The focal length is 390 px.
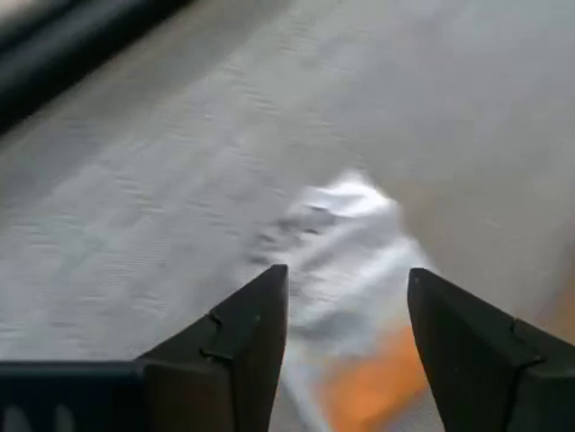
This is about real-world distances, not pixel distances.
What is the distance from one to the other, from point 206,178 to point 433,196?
0.083 meters

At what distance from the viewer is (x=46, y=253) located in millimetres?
125

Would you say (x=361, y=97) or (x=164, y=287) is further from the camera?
(x=361, y=97)

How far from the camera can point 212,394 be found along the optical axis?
0.159 feet

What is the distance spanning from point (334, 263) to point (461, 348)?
0.063 m

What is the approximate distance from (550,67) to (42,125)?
0.202 meters

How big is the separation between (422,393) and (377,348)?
0.072 ft

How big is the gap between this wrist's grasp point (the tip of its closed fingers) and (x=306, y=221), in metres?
0.036

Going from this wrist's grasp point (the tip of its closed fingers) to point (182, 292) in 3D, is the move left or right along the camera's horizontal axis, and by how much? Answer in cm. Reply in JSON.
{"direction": "left", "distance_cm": 5.3}

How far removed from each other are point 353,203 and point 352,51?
62 millimetres

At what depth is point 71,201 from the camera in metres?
0.129

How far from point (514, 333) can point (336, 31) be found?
13.0 centimetres

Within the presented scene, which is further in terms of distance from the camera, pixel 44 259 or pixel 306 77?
pixel 306 77

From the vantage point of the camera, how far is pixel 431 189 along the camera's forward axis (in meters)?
0.144

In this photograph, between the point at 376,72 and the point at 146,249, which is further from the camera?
the point at 376,72

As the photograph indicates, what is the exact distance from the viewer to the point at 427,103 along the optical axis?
0.151 m

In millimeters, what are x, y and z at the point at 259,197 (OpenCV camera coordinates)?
(-9, -6, 136)

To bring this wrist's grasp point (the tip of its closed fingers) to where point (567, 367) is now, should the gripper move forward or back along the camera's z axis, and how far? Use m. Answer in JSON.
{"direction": "back", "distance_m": 0.054}

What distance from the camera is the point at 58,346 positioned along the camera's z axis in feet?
0.394

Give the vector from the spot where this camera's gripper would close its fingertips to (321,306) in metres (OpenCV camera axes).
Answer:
(-0.008, 0.011, 0.023)

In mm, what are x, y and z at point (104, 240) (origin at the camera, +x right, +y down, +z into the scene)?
(-57, 8, 128)

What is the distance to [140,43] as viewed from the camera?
14.2 centimetres

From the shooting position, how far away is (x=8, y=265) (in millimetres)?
123

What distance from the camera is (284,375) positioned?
125mm

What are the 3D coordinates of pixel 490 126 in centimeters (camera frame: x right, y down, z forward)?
(8.4, -3.7, 15.3)
